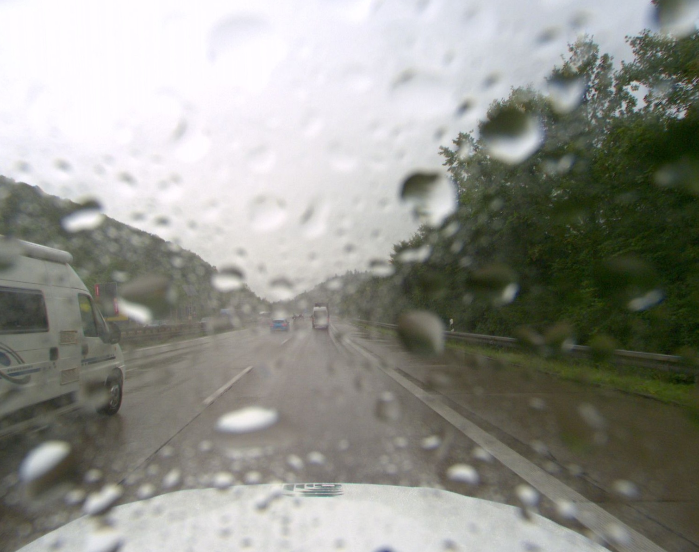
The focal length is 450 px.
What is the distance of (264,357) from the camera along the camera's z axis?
52.9ft

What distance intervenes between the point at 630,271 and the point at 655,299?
1.31 m

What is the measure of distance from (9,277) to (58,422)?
1.84 metres

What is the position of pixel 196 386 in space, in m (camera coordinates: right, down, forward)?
(-3.29, 2.33, 9.12)

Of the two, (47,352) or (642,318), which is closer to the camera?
(47,352)

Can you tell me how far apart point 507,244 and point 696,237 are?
892 centimetres

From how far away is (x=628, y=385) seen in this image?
8.66m

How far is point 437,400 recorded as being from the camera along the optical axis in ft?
25.7

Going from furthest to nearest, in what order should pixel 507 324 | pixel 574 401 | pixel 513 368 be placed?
pixel 507 324, pixel 513 368, pixel 574 401

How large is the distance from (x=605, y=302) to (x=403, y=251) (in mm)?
33795

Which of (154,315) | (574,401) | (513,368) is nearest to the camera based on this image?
(574,401)

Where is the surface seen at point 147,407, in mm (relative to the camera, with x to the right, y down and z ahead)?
(-3299, 2115, 6823)

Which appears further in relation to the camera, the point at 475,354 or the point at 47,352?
the point at 475,354

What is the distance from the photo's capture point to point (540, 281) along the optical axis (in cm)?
2163

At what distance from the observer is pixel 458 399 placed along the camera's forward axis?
8.06m

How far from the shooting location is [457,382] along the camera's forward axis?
9.97 metres

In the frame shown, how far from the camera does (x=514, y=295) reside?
23304 mm

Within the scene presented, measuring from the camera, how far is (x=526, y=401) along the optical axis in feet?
25.4

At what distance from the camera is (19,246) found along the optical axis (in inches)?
182

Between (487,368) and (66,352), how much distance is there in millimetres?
10168

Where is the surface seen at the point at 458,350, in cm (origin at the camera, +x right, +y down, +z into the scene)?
(425, 299, 1829)

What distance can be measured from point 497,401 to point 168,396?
5730 millimetres
